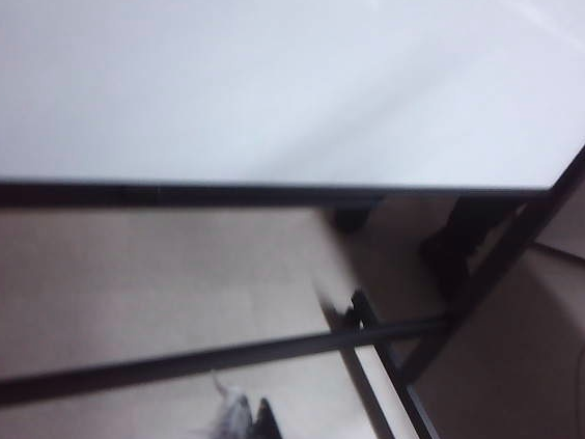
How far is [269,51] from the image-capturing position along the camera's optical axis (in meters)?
0.415

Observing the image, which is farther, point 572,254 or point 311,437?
point 572,254

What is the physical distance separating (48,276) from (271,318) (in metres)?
0.576

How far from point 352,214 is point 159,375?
3.321 feet

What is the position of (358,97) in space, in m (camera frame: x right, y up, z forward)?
(0.067, 0.124, 0.478)

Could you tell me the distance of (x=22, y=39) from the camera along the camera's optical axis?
1.150ft

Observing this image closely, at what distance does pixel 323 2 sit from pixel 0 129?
0.936 feet

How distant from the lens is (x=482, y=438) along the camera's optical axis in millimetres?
1145

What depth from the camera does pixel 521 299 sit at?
158.2cm

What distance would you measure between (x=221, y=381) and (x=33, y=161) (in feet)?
2.626

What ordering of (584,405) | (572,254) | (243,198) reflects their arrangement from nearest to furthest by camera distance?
(243,198) → (584,405) → (572,254)

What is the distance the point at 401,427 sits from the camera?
111.2 centimetres

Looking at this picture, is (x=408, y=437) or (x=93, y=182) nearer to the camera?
(x=93, y=182)

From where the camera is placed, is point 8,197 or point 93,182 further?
point 93,182

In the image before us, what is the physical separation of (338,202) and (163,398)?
0.716m

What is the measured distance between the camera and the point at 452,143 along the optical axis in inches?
22.44

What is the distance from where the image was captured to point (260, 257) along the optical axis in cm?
143.0

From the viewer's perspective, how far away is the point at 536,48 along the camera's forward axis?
507 mm

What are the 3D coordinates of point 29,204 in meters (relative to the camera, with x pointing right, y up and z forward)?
(-0.234, 0.013, 0.424)

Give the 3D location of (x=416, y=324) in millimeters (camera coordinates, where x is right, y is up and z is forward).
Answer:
(239, -202, 903)

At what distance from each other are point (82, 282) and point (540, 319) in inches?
54.86

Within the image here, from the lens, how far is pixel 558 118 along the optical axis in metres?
0.599

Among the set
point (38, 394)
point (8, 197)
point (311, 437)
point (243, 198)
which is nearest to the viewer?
point (8, 197)
